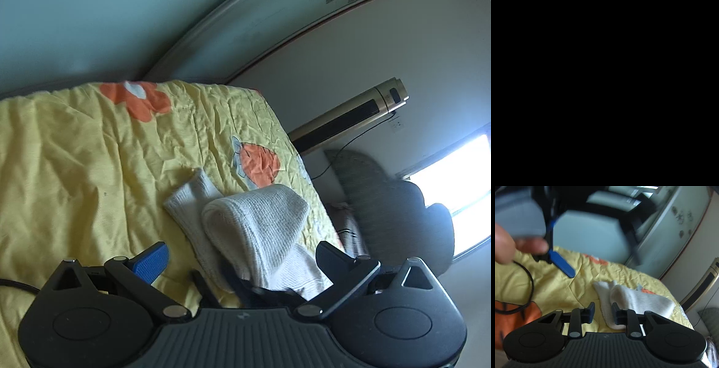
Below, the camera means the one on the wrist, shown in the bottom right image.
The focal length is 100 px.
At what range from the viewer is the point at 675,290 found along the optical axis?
3.804ft

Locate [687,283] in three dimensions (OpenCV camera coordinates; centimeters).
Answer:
(103.0, 5.3, 102.3)

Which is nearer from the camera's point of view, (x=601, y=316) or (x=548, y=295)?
(x=548, y=295)

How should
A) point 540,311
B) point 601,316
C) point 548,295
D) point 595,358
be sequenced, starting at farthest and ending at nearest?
point 601,316 → point 548,295 → point 540,311 → point 595,358

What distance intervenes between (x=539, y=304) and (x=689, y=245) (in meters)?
1.535

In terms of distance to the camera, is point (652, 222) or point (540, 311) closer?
point (540, 311)

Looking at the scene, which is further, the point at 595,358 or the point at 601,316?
the point at 601,316

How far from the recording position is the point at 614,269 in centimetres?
28.9

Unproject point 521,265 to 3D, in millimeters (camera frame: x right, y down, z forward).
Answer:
(-152, -24, 142)

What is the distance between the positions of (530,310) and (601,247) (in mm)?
772

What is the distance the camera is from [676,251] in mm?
1147

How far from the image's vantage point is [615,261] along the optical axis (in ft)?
3.397

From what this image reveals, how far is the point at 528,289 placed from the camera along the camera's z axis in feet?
0.417

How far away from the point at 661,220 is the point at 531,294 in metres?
1.121

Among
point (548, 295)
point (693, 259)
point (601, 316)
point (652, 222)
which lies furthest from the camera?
point (693, 259)

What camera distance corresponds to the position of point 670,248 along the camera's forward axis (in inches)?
48.24

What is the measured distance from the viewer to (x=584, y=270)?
0.221 m

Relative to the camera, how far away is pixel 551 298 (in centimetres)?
14.2

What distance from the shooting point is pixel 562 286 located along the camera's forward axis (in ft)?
0.552

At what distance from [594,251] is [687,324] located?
0.795 metres

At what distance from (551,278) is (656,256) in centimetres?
138.2

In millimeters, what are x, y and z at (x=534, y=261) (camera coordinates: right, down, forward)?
(-138, -34, 163)

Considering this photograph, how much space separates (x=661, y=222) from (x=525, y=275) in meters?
1.117
